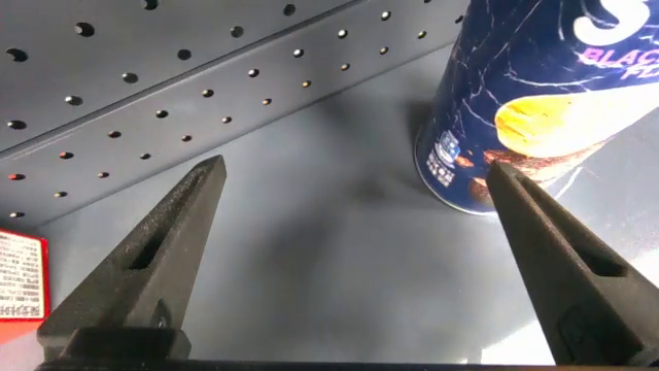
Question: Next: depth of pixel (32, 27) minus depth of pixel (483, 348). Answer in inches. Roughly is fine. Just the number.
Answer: -2

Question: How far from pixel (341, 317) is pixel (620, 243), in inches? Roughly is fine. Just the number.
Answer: 6

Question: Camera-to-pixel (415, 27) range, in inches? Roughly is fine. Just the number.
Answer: 8

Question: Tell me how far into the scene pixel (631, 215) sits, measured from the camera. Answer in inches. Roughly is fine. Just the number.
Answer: 7

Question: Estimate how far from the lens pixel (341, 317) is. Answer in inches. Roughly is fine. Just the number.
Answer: 7

